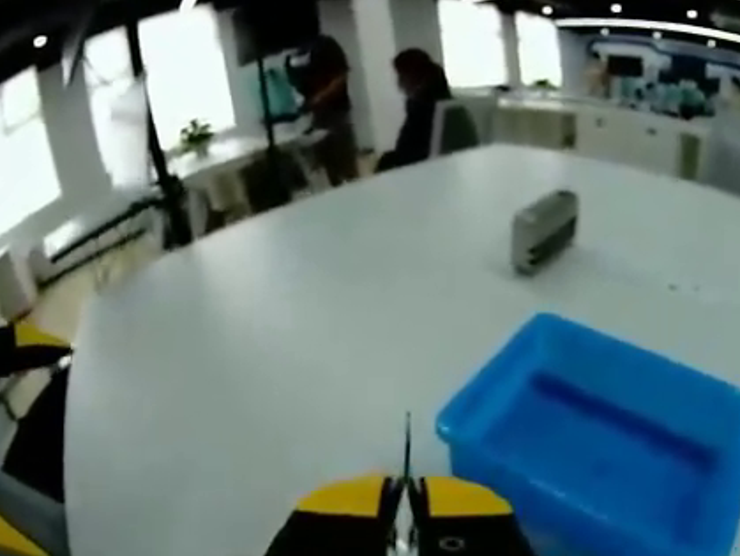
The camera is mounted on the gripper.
Measure how far pixel 509,136 and the blue container at 601,442 are from each other. I need it in cm. 369.7
Let me know the depth of the blue container at 601,442. I need it in cm. 18.9
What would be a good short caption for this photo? Gripper above a white table
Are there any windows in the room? Yes, there are bright windows along the back and left walls.
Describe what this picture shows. A black and yellow gripper is over a white table holding an open blue bin and a small grey object, with two people and bright windows in the room behind.
